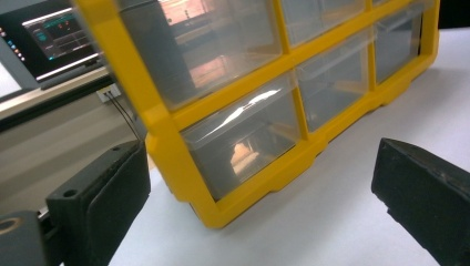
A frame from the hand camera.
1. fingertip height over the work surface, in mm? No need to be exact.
~116 millimeters
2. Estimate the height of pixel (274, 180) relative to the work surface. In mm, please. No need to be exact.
~16 millimeters
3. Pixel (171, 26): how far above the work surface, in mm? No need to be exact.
~172 millimeters
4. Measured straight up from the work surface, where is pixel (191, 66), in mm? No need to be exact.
~142 millimeters
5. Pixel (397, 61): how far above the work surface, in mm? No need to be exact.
~36 millimeters
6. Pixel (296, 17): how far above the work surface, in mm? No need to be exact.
~143 millimeters
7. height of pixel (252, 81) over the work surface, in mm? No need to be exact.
~113 millimeters
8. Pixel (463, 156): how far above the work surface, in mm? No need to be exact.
~0 millimeters
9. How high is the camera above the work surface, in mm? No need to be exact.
~180 millimeters
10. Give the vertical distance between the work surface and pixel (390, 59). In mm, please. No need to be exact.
~46 millimeters
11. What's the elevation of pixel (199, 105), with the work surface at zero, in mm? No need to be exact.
~116 millimeters
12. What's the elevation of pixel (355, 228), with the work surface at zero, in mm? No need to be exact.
~0 millimeters
